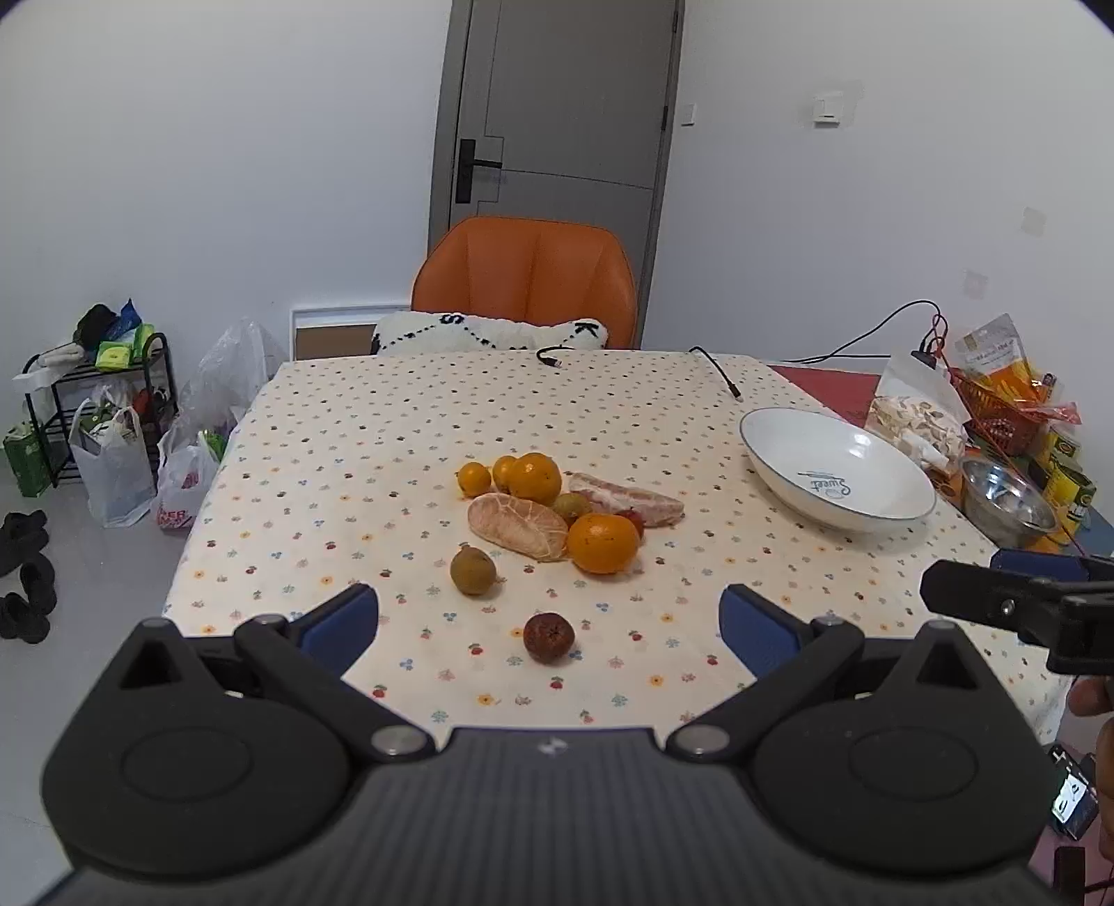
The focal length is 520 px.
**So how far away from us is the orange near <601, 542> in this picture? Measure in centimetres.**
About 31.1 centimetres from the camera.

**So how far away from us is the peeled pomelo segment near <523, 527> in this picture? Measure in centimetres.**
About 34.1 centimetres from the camera.

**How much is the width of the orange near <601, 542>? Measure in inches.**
1.8 inches wide.

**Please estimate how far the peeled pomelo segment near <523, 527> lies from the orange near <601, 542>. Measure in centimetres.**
approx 5.7 centimetres

